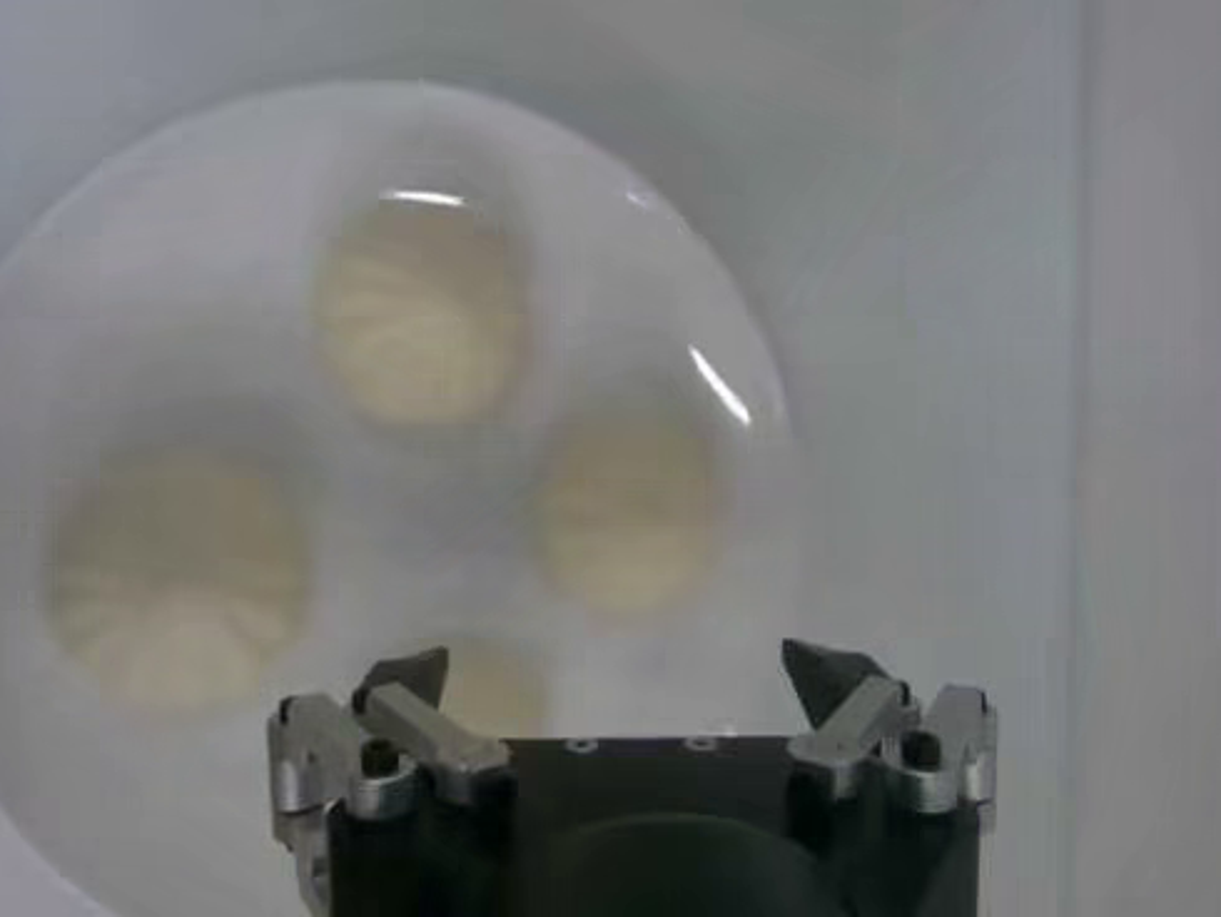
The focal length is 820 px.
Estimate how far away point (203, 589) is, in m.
0.279
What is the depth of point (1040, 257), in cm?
43.5
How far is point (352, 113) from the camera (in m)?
0.284
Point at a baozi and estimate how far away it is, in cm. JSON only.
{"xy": [419, 305], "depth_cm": 30.6}
